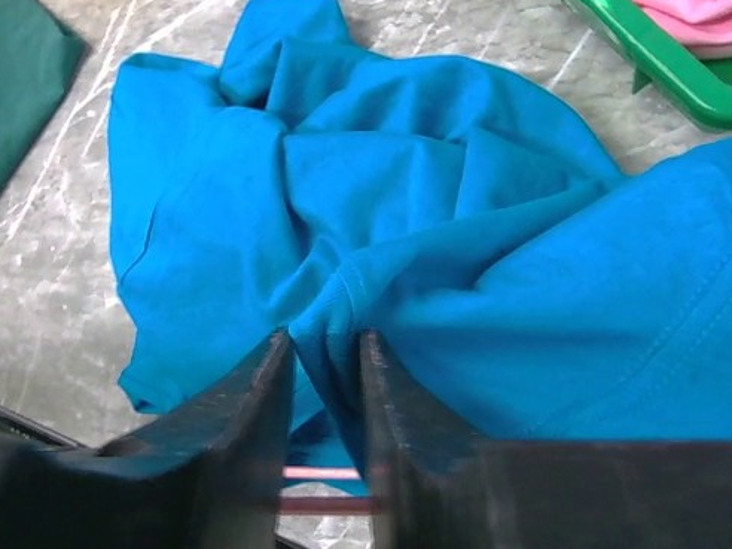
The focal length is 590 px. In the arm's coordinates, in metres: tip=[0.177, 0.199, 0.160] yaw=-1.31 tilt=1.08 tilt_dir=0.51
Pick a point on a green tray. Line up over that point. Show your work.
Green tray: pixel (729, 94)
Spot straight below the gripper: (325, 343)
Error right in the picture ~ 0.108 m
Error up in the picture ~ 0.086 m
Picture right, in the arm's axes = (cos(yaw), sin(yaw)) = (cos(-1.31), sin(-1.31)) = (0.258, -0.966)
Picture up, in the arm's axes = (-sin(yaw), cos(yaw)) = (0.966, 0.258)
Move = error right * picture right + error up * picture up = 0.108 * (0.258, -0.966) + 0.086 * (0.966, 0.258) = (0.111, -0.082) m
Goal = tip + move = (0.177, 0.199) + (0.111, -0.082) = (0.288, 0.117) m
Distance to move = sqrt(0.111**2 + (-0.082)**2) = 0.138 m
Lined up before moving (within 0.02 m)? 0.138 >= 0.02, so no
